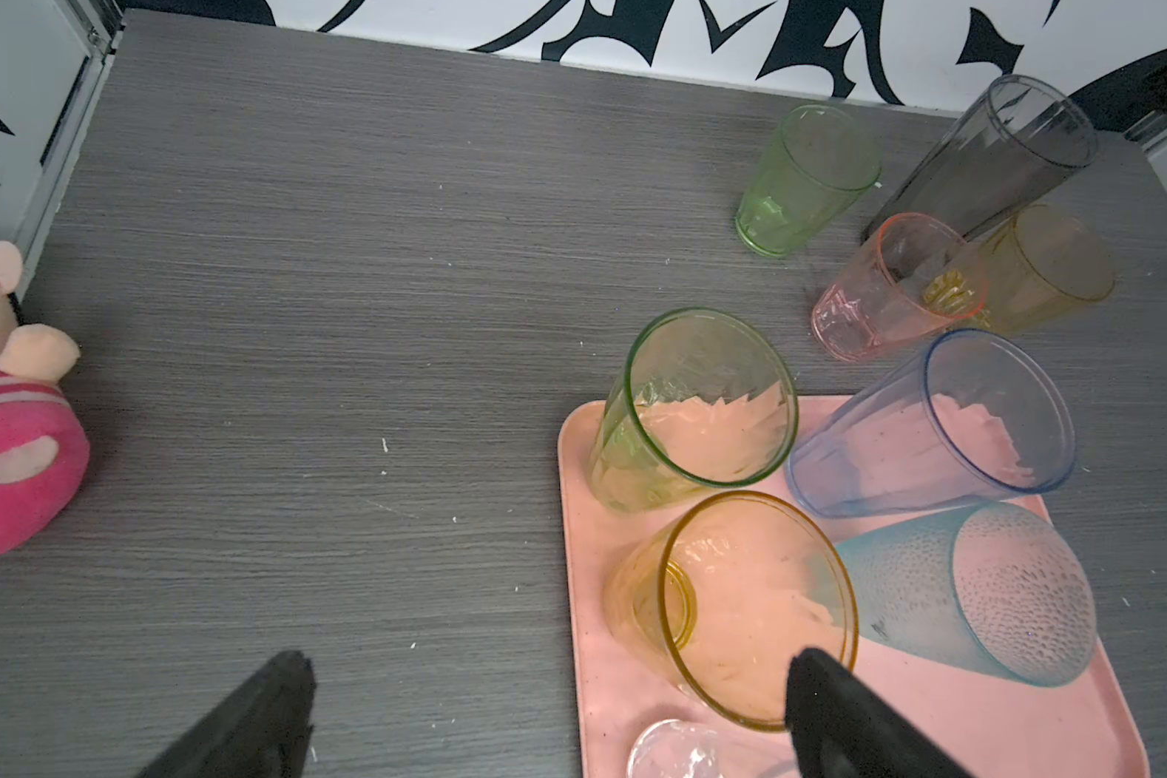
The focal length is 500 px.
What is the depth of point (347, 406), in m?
0.346
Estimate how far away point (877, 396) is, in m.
0.283
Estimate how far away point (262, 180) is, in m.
0.405
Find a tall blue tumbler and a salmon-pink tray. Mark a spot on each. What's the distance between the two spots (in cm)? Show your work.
Tall blue tumbler: at (929, 424), depth ≈ 24.8 cm
Salmon-pink tray: at (1048, 745), depth ≈ 32.8 cm
Offset in the image plane ≈ 24.8 cm
Depth offset = 32.8 − 24.8 = 8.0 cm
Distance = √(offset in the image plane² + depth offset²) = √(24.8² + 8.0²) = 26.1 cm
